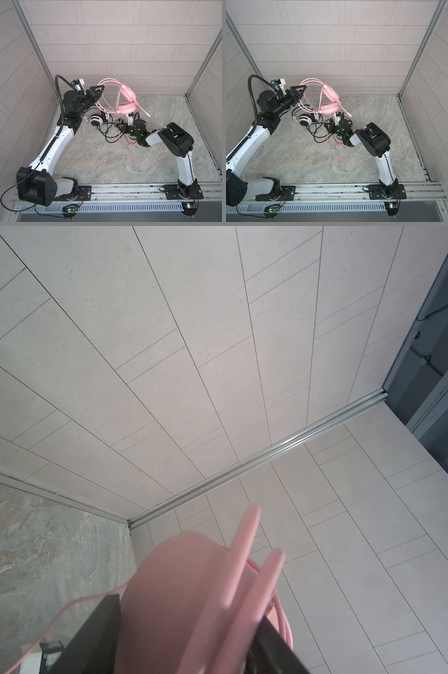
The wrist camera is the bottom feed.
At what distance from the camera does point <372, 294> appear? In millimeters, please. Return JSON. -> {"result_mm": 568}
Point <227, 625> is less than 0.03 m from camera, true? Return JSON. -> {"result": false}
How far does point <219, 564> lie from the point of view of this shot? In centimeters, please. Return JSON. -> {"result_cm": 8.3}
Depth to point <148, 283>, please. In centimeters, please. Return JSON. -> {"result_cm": 35.3}
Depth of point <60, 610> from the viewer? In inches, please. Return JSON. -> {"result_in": 17.6}
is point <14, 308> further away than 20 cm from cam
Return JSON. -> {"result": true}
